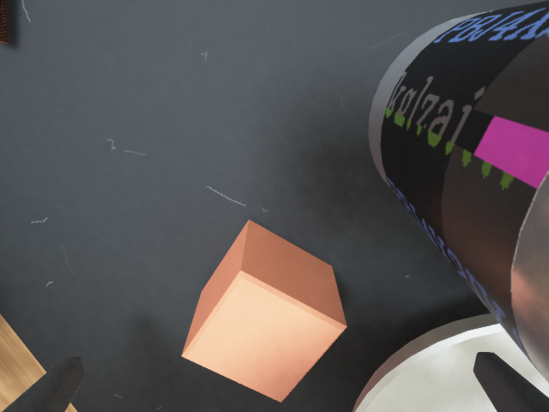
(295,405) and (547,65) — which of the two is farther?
(295,405)

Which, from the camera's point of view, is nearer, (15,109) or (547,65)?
(547,65)

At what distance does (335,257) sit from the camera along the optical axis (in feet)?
0.428

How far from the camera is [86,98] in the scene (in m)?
0.111

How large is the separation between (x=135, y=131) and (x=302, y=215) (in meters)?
0.058

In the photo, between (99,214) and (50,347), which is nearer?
(99,214)

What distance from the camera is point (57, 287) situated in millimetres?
136

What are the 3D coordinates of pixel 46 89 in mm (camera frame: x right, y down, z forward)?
(-66, -33, 110)

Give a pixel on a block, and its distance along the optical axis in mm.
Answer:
(266,314), 99 mm

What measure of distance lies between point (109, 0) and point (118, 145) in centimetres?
3.9

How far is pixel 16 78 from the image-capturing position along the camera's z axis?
0.109 m

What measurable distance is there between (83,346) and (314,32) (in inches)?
5.41

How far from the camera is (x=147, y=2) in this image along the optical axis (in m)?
0.101

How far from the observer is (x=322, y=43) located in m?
0.105

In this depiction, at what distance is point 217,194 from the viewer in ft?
0.400

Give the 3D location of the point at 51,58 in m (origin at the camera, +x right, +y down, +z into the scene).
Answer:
(-0.062, -0.041, 0.107)

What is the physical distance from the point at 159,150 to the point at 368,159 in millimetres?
64

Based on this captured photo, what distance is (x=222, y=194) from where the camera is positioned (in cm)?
12.2
